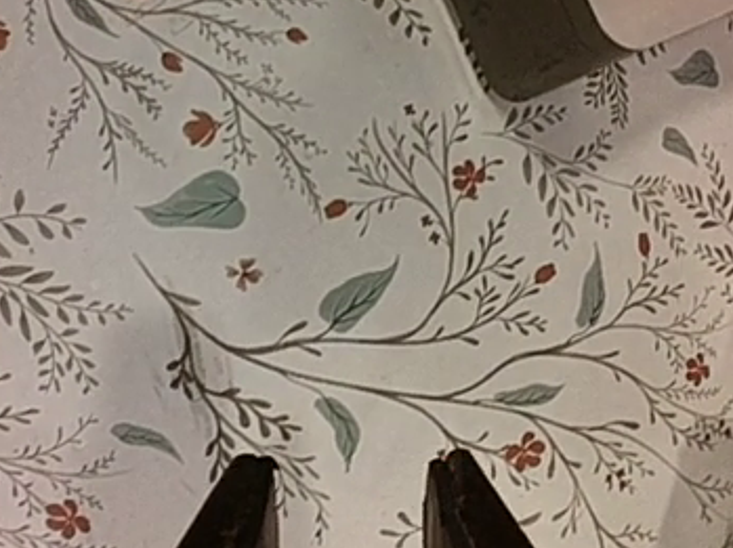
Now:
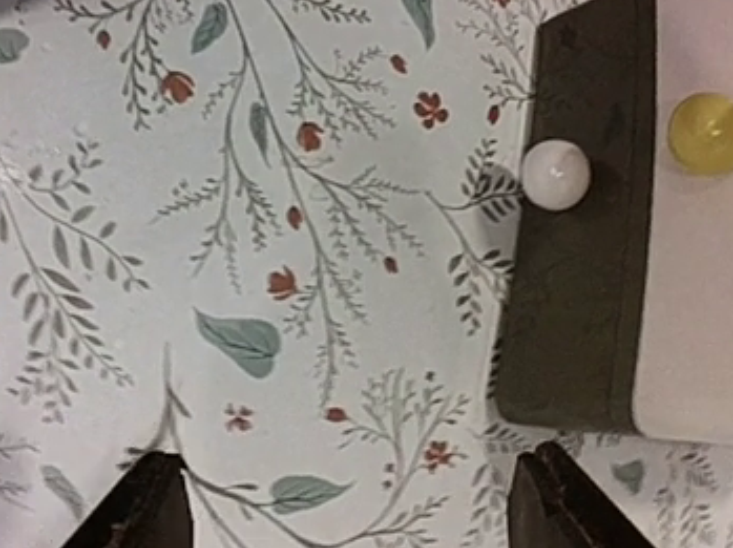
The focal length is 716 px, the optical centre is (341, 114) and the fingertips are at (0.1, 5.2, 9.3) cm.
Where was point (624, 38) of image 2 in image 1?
out of view
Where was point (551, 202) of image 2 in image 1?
out of view
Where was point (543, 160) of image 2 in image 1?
out of view
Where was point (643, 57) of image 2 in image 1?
out of view
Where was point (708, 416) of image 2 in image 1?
[678, 5]
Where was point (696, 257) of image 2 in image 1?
out of view
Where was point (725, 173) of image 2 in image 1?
out of view
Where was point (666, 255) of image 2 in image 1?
out of view
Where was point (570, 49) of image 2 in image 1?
out of view
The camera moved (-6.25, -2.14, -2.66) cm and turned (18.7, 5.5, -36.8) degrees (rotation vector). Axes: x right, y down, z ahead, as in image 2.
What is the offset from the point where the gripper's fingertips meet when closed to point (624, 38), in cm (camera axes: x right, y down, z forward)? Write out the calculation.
Same point in image 1: out of view, so can't triangulate
Estimated depth ≈ 29.0 cm
Right of the camera ≈ 12.2 cm
Down from the camera ≈ -3.3 cm
From the fingertips = (right, down, depth) − fingertips = (12.2, -3.3, 29.0) − (0.1, 5.2, 9.3) = (12.1, -8.5, 19.7) cm
If I closed now, would that point be between the fingertips? no
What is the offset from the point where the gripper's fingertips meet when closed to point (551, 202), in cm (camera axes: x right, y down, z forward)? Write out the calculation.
Same point in image 1: out of view, so can't triangulate
Estimated depth ≈ 27.4 cm
Right of the camera ≈ 8.3 cm
Down from the camera ≈ 3.5 cm
From the fingertips = (right, down, depth) − fingertips = (8.3, 3.5, 27.4) − (0.1, 5.2, 9.3) = (8.2, -1.7, 18.1) cm
If I closed now, would that point be between the fingertips? no
